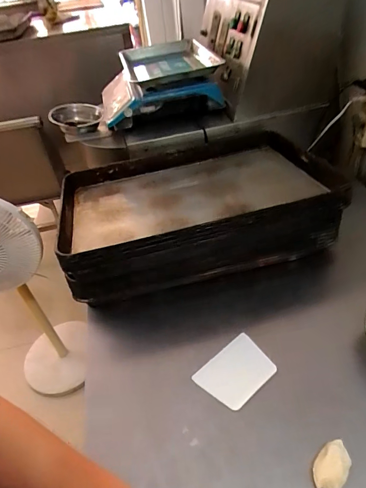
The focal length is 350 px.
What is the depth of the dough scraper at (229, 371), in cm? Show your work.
Edge pixels: (260, 348), (212, 396)
True size: about 11.8 cm
Size in the image = sqrt((260 - 212)^2 + (396 - 348)^2) = 68 px
Depth = focal length * true size / size in the image = 350 * 11.8 / 68 = 60.7 cm
